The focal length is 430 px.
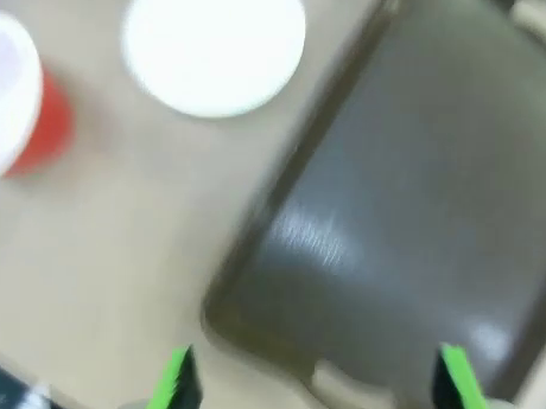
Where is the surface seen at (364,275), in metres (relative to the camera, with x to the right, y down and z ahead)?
(0.070, 0.054, 0.319)

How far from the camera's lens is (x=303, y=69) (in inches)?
12.42

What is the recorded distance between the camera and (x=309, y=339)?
0.318m

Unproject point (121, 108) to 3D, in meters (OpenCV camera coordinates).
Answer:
(-0.113, -0.072, 0.304)

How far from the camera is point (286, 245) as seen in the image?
31.3cm

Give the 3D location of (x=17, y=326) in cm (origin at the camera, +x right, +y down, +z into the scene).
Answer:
(-21.1, 9.5, 30.1)

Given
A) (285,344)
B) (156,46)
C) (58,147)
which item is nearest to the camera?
(156,46)

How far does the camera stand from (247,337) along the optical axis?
30.6 cm

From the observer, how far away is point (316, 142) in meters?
0.314

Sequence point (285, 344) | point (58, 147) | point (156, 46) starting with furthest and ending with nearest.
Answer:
point (285, 344) → point (58, 147) → point (156, 46)

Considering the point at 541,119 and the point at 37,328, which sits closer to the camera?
the point at 37,328

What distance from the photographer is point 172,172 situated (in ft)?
1.015

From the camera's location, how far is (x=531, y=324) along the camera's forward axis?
0.331m

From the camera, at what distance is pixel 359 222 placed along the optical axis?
0.317m

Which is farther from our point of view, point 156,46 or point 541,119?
point 541,119

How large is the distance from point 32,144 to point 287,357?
9.04 inches

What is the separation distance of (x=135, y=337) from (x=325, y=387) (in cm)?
15.5

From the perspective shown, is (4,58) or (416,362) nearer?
(4,58)

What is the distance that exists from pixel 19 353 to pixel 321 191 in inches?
11.03

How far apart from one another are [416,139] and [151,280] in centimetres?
22.8

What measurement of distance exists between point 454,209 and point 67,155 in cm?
30.3

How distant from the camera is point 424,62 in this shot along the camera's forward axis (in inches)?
12.59

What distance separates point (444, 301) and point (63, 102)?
32.9 centimetres
